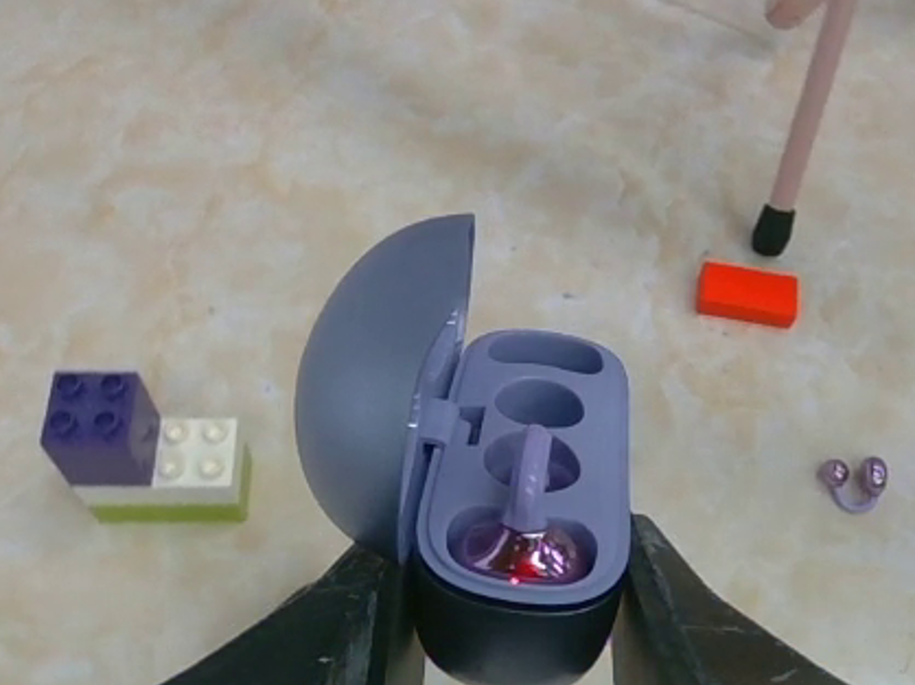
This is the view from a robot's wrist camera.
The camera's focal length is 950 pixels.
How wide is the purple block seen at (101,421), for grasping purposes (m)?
Probably around 0.042 m.

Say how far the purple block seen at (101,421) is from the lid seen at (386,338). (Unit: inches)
Approximately 11.0 in.

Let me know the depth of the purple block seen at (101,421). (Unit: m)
About 0.352 m.

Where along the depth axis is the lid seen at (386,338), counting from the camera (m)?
The camera is 0.110 m from the lid seen at (386,338).

